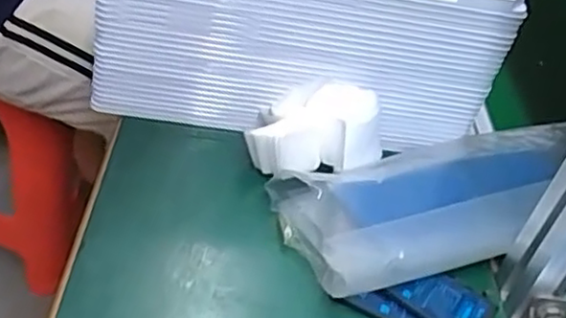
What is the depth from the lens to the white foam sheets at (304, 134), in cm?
51.3
